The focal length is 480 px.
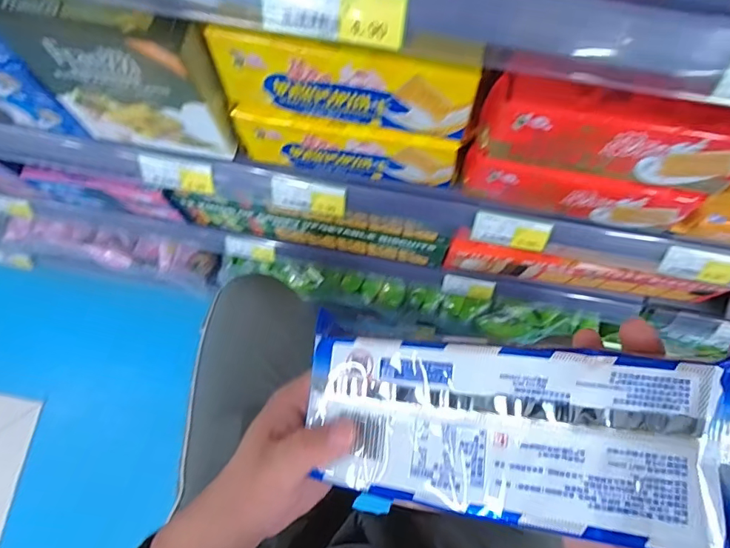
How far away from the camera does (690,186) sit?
426 mm

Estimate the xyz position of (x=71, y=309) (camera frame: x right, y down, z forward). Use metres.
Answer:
(-0.835, 0.105, 1.426)

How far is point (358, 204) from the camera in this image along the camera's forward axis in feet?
2.145

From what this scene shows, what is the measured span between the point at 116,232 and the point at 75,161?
256mm

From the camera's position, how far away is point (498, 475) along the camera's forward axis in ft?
0.802

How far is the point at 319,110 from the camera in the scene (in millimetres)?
458

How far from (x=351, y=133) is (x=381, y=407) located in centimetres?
28.7

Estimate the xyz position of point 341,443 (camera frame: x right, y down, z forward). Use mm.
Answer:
(-13, 98, 274)

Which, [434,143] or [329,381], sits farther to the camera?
[434,143]

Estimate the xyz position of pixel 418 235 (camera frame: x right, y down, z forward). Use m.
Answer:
(0.079, -0.054, 0.698)

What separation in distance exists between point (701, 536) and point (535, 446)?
0.080 meters

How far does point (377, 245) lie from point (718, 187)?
0.449m

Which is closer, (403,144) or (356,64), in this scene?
(356,64)

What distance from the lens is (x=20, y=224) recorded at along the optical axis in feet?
3.294

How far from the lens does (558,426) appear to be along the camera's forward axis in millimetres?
237

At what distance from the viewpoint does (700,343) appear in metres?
0.816

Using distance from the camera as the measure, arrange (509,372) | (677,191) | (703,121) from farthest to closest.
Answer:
1. (677,191)
2. (703,121)
3. (509,372)

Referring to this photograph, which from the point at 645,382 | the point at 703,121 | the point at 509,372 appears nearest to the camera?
the point at 645,382

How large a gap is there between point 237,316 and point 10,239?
0.647 metres

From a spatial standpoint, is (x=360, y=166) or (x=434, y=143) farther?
(x=360, y=166)

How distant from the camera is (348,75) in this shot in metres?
0.411

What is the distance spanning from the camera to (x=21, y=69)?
472mm

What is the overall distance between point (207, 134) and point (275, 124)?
8.4 centimetres
